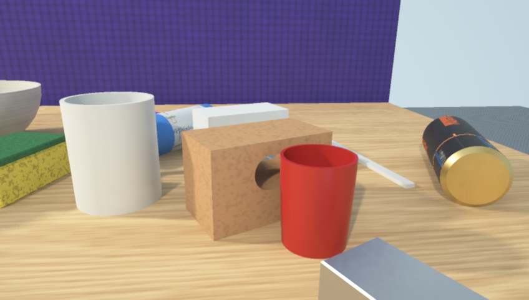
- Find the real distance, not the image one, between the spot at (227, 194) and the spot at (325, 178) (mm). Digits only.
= 70
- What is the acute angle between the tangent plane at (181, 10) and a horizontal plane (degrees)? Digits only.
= 90
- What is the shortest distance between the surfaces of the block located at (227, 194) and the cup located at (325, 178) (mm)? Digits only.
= 8
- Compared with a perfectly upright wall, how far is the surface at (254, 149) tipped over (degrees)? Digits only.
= 0
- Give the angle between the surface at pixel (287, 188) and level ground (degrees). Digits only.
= 88
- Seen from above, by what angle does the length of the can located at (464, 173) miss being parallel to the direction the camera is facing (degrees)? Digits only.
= 17
